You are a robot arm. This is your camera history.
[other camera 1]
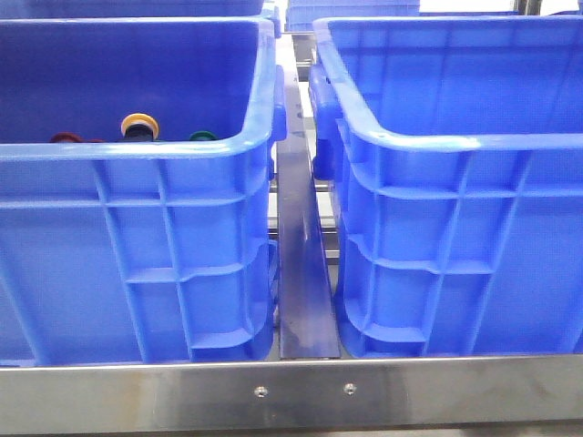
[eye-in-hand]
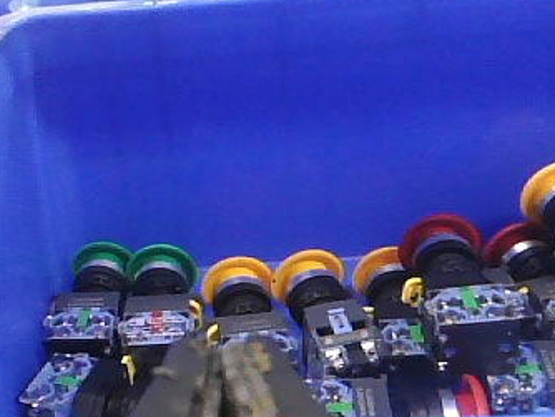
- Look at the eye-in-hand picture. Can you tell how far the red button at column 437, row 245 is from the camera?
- ~39.1 cm
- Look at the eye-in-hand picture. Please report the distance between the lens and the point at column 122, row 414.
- ~34.0 cm
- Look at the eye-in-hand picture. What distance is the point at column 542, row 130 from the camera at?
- ~44.0 cm
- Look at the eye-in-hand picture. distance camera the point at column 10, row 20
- ~39.5 cm
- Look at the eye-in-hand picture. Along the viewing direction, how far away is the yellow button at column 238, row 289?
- ~40.2 cm
